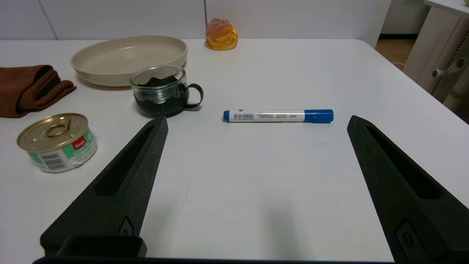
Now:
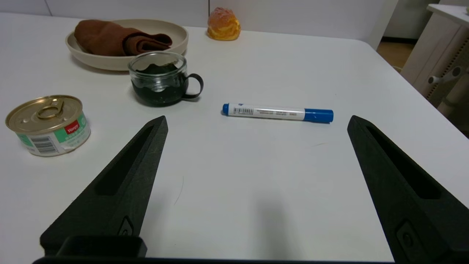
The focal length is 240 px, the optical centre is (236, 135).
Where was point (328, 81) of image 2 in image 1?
[327, 82]
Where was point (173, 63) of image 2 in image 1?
[174, 75]
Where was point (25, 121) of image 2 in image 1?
[34, 140]
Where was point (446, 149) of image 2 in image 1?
[451, 141]
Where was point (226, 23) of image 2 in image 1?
[223, 33]
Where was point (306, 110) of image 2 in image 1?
[306, 112]
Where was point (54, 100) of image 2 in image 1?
[61, 118]
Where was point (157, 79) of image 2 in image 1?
[158, 91]
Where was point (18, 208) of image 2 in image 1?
[31, 223]
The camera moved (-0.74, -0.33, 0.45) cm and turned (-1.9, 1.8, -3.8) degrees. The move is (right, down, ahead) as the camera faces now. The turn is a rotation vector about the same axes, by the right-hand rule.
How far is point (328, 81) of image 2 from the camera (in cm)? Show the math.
In image 1: (327, 82)
Lens distortion: small
With the camera's turn undone = (327, 82) rotated by (1.9, -1.8, 3.8) degrees = (323, 80)
Disparity in x = 323 - 328 = -5 px, too small to triangulate
Depth by eye ≈ 42.4 cm
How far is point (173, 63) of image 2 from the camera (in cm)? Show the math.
In image 1: (174, 75)
Lens distortion: small
With the camera's turn undone = (174, 75) rotated by (1.9, -1.8, 3.8) degrees = (170, 62)
Disparity in x = 170 - 173 = -3 px, too small to triangulate
Depth by eye ≈ 34.0 cm
